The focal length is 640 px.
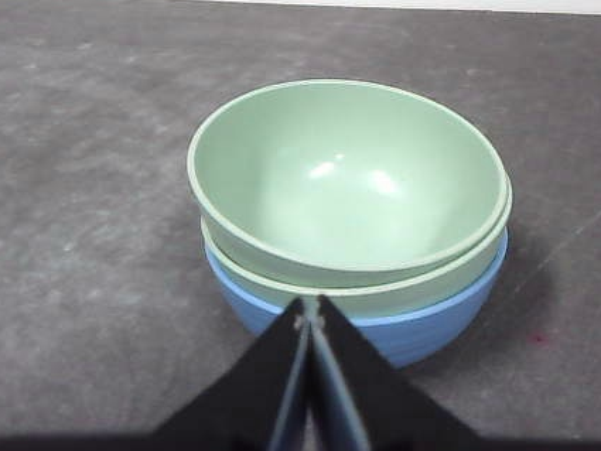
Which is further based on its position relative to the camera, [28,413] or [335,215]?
[335,215]

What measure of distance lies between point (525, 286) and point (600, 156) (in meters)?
0.157

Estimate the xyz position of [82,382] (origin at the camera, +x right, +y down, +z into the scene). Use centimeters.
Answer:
(-9.8, 7.1, 29.5)

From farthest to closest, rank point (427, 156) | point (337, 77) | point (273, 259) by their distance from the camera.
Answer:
point (337, 77)
point (427, 156)
point (273, 259)

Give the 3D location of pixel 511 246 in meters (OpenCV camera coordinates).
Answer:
(0.118, 0.012, 0.356)

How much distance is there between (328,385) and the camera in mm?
103

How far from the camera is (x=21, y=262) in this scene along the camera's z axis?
373 millimetres

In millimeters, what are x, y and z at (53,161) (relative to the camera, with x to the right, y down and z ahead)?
(-183, -47, 475)

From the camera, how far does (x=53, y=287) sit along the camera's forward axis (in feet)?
1.158

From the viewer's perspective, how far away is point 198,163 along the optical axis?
272 millimetres

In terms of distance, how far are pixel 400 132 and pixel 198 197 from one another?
12.7 centimetres

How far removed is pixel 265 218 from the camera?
331mm

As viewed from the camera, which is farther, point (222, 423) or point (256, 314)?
point (256, 314)

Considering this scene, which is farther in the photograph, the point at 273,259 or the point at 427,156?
the point at 427,156

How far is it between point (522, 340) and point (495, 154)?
3.51 inches

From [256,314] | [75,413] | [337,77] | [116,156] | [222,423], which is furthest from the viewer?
[337,77]

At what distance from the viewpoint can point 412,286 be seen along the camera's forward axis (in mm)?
230

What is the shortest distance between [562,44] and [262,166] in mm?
421

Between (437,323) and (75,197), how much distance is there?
0.281 m

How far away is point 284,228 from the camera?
0.337 meters

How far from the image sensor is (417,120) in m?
0.316

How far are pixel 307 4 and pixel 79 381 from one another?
61.7 cm

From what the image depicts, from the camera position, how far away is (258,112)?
0.313 m
